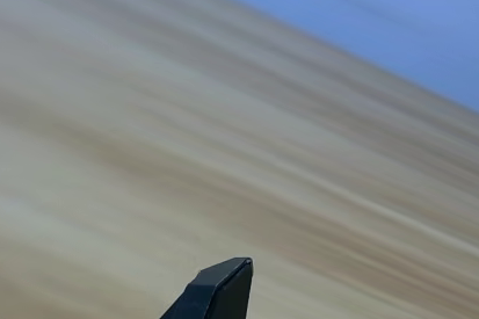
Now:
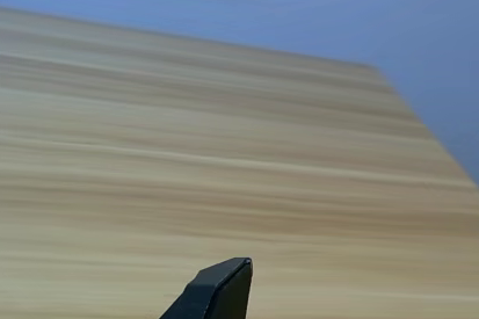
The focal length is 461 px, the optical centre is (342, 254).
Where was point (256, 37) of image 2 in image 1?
[427, 72]
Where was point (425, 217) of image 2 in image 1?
out of view
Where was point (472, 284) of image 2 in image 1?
out of view
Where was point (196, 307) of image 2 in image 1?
on the gripper
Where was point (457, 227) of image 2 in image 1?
out of view
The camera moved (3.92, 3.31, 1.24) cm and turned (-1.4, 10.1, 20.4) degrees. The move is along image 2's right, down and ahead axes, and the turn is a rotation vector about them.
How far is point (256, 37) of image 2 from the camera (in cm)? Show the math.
Match in image 1: (427, 72)
Lens distortion: small
Without the rotation = (427, 72) rotated by (1.4, -10.1, -20.4) degrees = (276, 56)
Shift in x = 276 − 256 = 20 px
Pixels from centre = 276 − 342 = -66 px
Depth = (focal length × move right − pixels from centre × move ahead) ÷ shift = (461 × 3.92 − (-66) × 1.24) ÷ 20 = (1807.12 − (-81.84)) ÷ 20 = 1888.96 ÷ 20 = 94.4 cm
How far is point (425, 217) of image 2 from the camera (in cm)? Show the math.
Match in image 1: out of view, so can't triangulate
Depth by eye ≈ 40.4 cm
